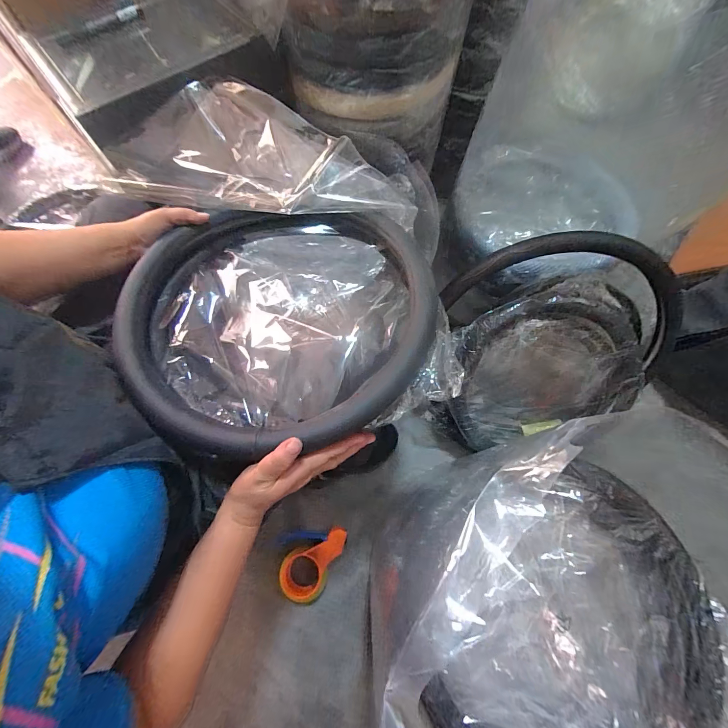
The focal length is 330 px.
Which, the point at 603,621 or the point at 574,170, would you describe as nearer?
the point at 603,621

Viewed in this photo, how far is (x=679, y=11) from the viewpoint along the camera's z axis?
3.555ft

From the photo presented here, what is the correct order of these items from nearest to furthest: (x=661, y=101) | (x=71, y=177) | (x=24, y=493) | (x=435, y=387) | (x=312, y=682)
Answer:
(x=24, y=493) < (x=435, y=387) < (x=312, y=682) < (x=71, y=177) < (x=661, y=101)

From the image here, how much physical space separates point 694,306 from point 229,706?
1326 millimetres

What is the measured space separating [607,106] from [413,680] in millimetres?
1972

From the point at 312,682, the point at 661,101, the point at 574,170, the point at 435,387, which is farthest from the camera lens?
the point at 661,101

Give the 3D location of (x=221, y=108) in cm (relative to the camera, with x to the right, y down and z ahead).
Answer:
(-22.4, -40.1, 51.2)

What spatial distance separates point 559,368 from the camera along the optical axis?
69.0 cm

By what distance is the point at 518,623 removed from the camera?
518mm

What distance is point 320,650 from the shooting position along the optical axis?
66.8cm

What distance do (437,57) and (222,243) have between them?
496mm

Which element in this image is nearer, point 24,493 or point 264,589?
point 24,493

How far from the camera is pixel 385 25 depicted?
0.492m

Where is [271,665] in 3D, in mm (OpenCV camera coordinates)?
(-189, 616, 669)

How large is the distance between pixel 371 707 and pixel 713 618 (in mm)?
588

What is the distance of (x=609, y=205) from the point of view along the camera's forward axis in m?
0.692

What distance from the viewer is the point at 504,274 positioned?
661 millimetres

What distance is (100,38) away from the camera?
0.539m

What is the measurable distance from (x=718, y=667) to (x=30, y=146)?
213.1 cm

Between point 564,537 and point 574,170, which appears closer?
point 564,537

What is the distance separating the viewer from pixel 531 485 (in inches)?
20.95

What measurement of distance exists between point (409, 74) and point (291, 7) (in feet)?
0.674

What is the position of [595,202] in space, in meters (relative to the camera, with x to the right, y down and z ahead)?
(0.504, -0.352, 0.710)
